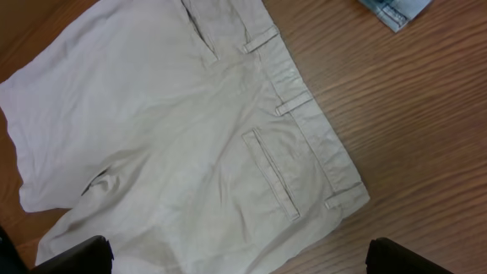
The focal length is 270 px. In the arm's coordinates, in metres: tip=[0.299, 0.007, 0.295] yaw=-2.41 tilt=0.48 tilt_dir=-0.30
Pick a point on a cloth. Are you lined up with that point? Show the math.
Cloth: at (175, 138)
Spot straight below the gripper: (295, 171)
Error right in the image ≈ -0.192 m
Error up in the image ≈ 0.047 m
Image right, in the arm's axes = (cos(yaw), sin(yaw)) = (cos(-2.41), sin(-2.41)) = (-0.744, -0.668)
Image up, in the arm's axes = (-sin(yaw), cos(yaw)) = (0.668, -0.744)
Move = error right * image right + error up * image up = -0.192 * (-0.744, -0.668) + 0.047 * (0.668, -0.744) = (0.174, 0.093) m
Goal = tip + move = (0.299, 0.007) + (0.174, 0.093) = (0.473, 0.100) m
Distance to move = sqrt(0.174^2 + 0.093^2) = 0.197 m
Lined up (within 0.02 m)? 0.197 >= 0.02, so no
